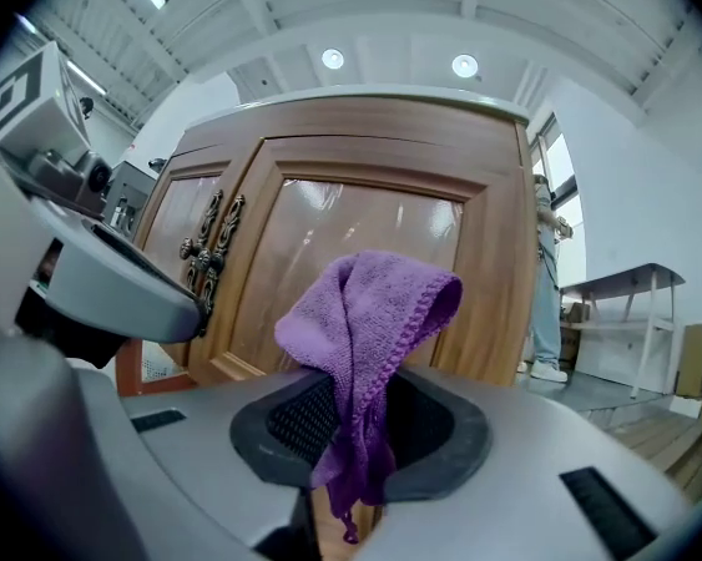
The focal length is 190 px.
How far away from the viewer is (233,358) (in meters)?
0.15

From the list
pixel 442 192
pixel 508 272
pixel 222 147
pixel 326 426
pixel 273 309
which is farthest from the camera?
pixel 222 147

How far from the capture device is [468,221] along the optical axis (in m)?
0.12

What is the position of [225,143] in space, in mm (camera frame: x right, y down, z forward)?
(-178, -186, 199)

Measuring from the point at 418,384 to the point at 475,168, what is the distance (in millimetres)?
162

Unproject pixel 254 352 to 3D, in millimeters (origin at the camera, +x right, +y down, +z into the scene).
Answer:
(-83, 62, 150)

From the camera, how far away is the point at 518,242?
0.11 m

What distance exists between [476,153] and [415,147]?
5.5cm

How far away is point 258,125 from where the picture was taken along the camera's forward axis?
18.8 centimetres

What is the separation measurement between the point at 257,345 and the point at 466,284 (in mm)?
171

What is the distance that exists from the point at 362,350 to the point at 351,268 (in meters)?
0.05

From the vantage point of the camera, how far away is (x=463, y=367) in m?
0.11

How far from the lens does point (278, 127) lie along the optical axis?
0.18m

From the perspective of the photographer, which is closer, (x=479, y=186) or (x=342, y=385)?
(x=342, y=385)

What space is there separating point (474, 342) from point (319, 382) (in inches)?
3.87

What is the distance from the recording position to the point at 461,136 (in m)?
0.13

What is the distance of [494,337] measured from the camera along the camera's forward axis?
0.339 feet

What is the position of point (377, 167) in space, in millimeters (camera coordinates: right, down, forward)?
(21, -95, 142)

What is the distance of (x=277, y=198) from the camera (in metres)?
0.17

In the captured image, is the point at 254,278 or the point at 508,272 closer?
the point at 508,272

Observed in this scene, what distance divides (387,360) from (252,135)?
28.2cm

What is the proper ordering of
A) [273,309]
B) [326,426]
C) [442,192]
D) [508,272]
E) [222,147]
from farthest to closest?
1. [222,147]
2. [273,309]
3. [442,192]
4. [508,272]
5. [326,426]

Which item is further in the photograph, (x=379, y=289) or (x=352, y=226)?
(x=352, y=226)
